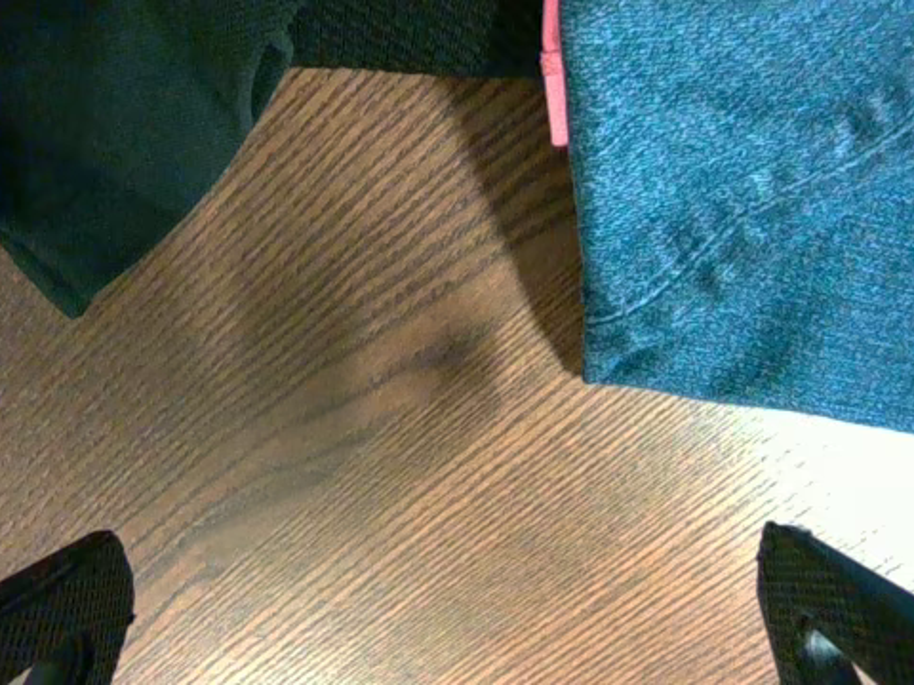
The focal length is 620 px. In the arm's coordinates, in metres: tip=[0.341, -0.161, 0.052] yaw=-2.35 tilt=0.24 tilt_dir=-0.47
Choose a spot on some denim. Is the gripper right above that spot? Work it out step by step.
Denim: pixel (802, 132)
Spot straight below the gripper: (442, 430)
Gap right in the picture ≈ 0.070 m
Gap up in the picture ≈ 0.070 m
Picture right, in the arm's axes = (cos(yaw), sin(yaw)) = (cos(-2.35), sin(-2.35)) = (-0.703, -0.711)
Picture up, in the arm's axes = (-sin(yaw), cos(yaw)) = (0.711, -0.703)
Move = gap right × picture right + gap up × picture up = 0.070 × (-0.703, -0.711) + 0.070 × (0.711, -0.703) = (0.001, -0.099) m
Target = tip + move = (0.341, -0.161) + (0.001, -0.099) = (0.342, -0.260) m
Distance to move = √(0.001² + (-0.099)²) = 0.099 m
Lined up (within 0.02 m)? 0.099 ≥ 0.02, so no
